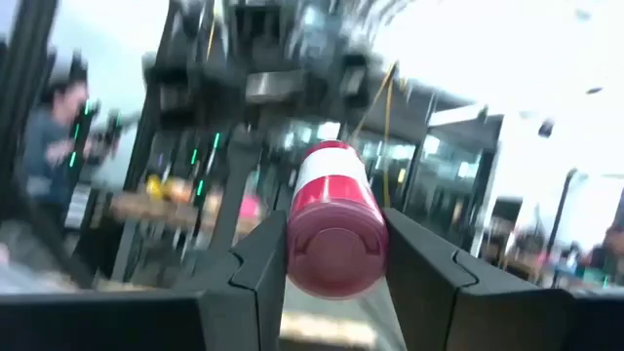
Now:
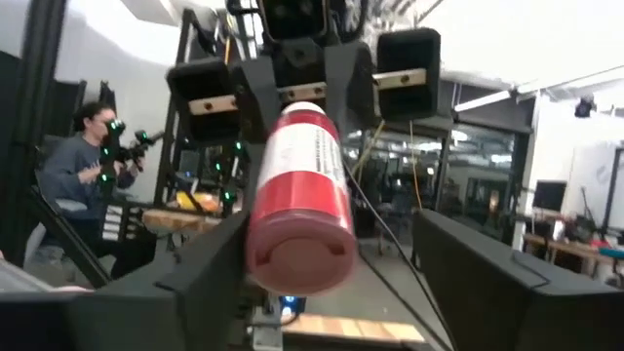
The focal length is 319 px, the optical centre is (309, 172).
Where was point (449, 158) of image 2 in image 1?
[419, 167]
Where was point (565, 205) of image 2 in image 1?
[519, 220]
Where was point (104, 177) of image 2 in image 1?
[72, 160]
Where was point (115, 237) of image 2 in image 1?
[78, 224]
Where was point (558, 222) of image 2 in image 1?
[511, 236]
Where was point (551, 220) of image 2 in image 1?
[505, 233]
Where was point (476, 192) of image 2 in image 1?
[441, 201]
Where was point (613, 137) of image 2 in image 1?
[567, 162]
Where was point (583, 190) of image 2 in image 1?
[537, 207]
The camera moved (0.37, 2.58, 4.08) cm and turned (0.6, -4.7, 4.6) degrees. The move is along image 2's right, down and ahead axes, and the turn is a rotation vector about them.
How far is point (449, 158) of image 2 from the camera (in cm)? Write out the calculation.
In image 1: (419, 167)
Lens distortion: small
Corrected for the turn = (419, 167) rotated by (-0.6, 4.7, -4.6) degrees = (448, 160)
Disparity in y = 160 − 158 = 2 px, too small to triangulate
Estimated depth ≈ 473.8 cm
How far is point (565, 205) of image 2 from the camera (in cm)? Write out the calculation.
In image 1: (519, 220)
Lens distortion: small
Corrected for the turn = (519, 220) rotated by (-0.6, 4.7, -4.6) degrees = (563, 207)
Disparity in x = 563 − 565 = -2 px, too small to triangulate
Estimated depth ≈ 355.9 cm
